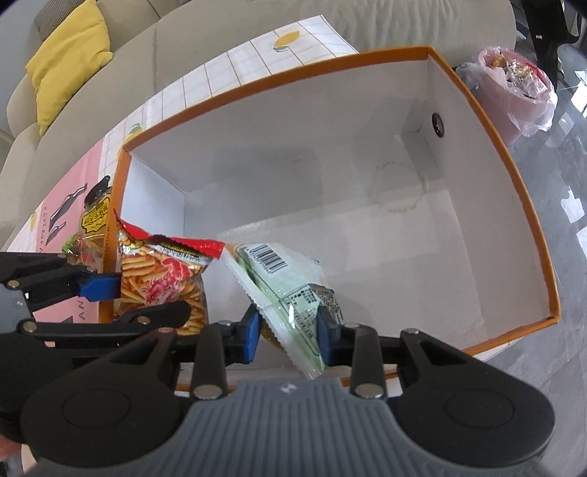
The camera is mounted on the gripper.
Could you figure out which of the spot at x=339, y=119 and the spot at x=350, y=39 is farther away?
the spot at x=350, y=39
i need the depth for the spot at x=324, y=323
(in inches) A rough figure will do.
4 inches
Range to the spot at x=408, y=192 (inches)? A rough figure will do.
10 inches
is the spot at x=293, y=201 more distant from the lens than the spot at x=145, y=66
no
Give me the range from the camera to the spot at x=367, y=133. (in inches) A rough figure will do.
10 inches
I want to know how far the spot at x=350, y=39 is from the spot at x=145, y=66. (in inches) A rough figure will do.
20 inches
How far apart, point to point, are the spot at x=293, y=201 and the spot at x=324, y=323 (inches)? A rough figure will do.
7 inches
